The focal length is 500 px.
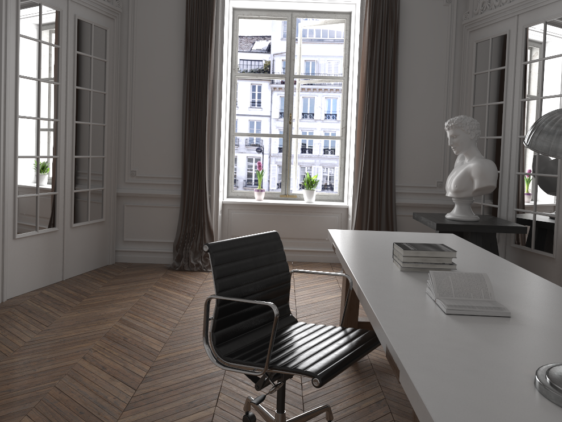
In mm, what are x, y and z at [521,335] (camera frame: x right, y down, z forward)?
(754, 388, 1608)

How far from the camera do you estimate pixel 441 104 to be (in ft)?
17.9

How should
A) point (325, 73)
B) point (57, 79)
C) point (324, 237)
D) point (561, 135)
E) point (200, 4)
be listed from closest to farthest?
1. point (561, 135)
2. point (57, 79)
3. point (200, 4)
4. point (324, 237)
5. point (325, 73)

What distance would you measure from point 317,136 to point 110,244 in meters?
2.71

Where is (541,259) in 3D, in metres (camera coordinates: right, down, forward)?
(2.23, 0.41, 4.34)

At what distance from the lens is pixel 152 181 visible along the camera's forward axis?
18.2 feet

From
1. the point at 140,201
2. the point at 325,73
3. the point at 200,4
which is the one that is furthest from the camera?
the point at 325,73

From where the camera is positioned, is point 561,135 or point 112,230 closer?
point 561,135

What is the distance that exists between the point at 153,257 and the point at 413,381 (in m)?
4.71

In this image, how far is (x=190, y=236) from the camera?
5499 mm

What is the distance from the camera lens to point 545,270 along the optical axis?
4.31 metres

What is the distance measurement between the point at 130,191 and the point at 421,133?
3.27 metres

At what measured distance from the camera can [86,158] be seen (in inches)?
197

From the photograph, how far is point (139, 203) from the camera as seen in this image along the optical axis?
5.60m

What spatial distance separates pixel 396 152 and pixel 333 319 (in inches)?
90.5

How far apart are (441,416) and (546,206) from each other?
373 centimetres

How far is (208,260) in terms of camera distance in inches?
214

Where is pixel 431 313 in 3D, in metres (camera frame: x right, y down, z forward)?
(0.53, 0.36, 1.80)

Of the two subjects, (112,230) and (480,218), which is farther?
(112,230)

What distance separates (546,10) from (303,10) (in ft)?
9.13

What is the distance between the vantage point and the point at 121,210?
5611 millimetres

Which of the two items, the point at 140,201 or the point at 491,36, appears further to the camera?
the point at 140,201

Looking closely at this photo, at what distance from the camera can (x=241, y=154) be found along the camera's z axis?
9.01 meters
